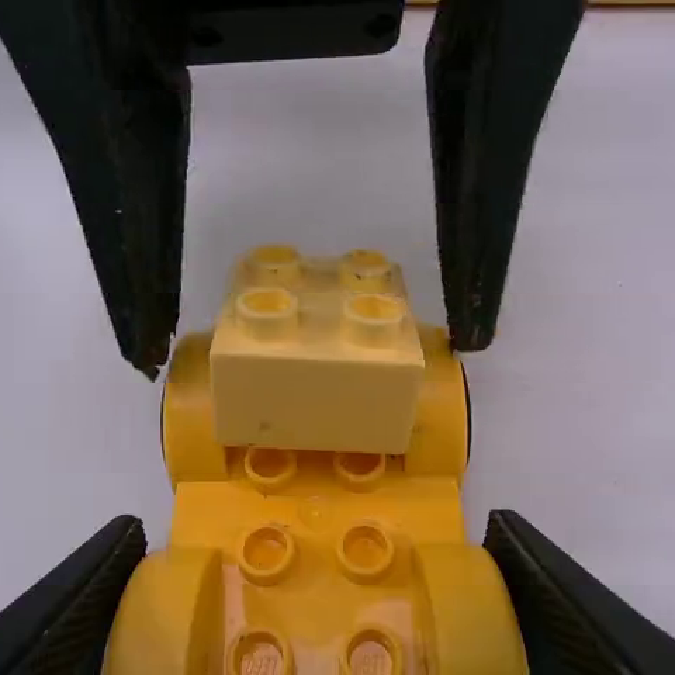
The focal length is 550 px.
estimated width of the yellow block seen at [315, 345]: 3.2 cm
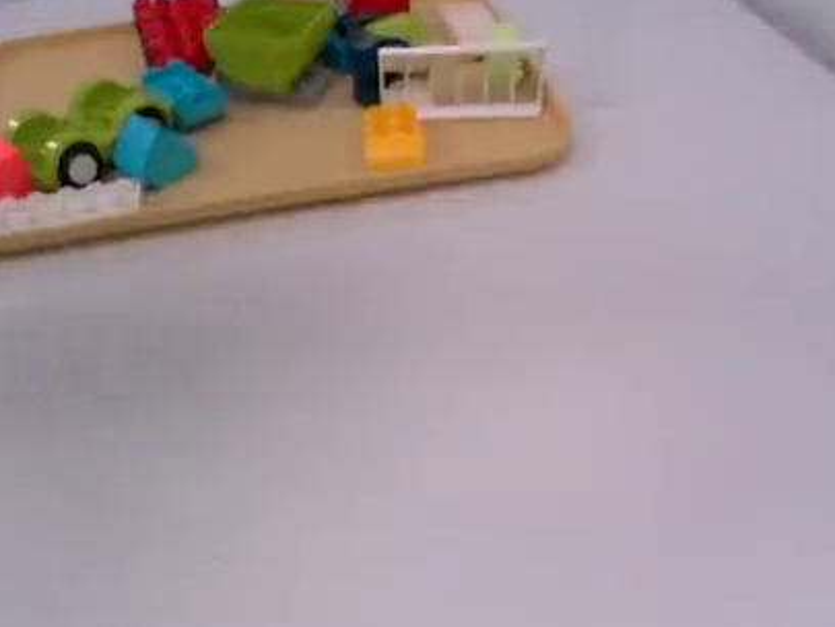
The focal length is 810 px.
estimated width of the white railing: 4.2 cm
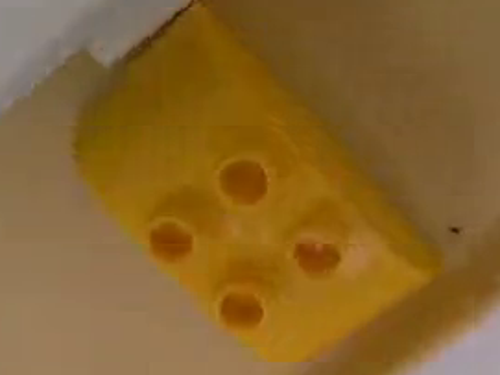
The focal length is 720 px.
estimated width of the yellow studded block: 3.4 cm
